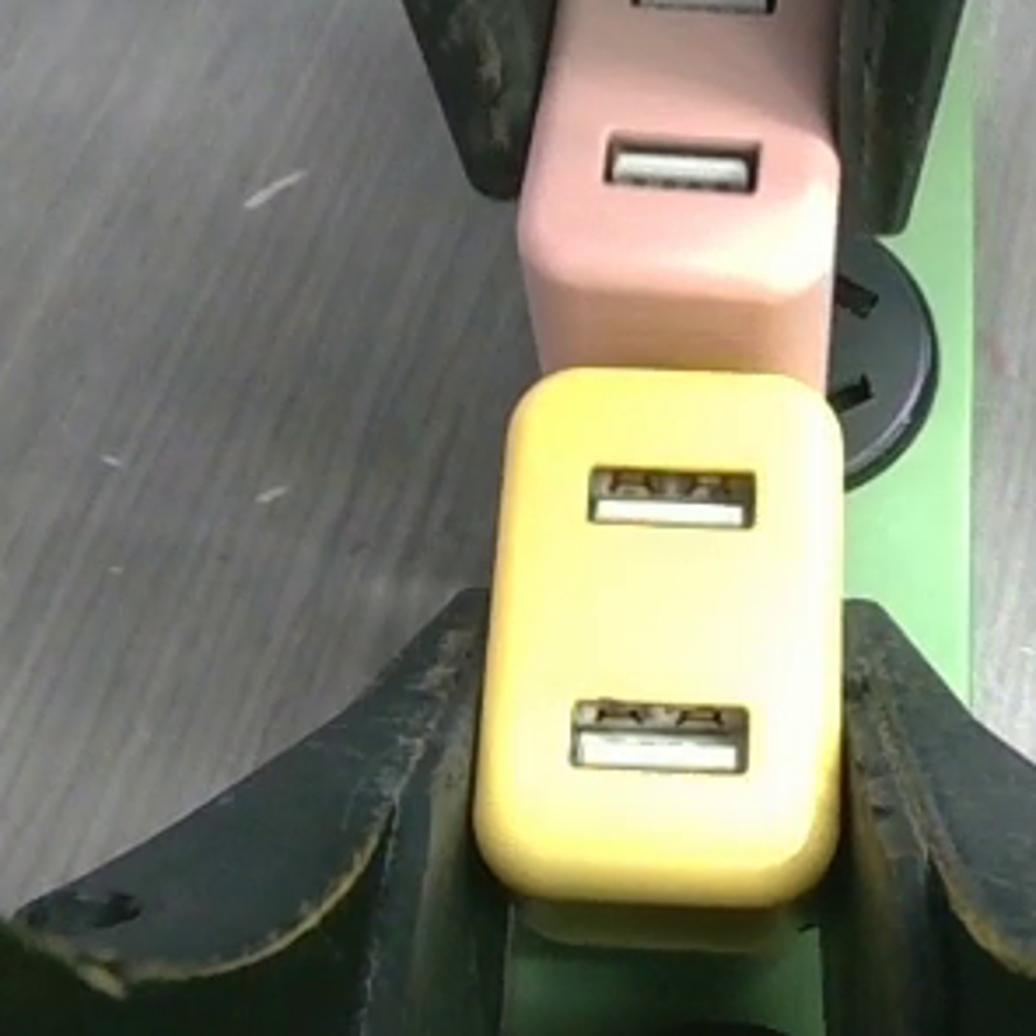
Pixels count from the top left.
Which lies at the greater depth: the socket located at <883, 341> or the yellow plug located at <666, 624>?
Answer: The socket.
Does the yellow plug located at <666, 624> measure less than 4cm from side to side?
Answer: Yes.
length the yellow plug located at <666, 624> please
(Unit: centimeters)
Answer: 3.9cm.
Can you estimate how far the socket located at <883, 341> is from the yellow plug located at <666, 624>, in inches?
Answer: 2.7in.
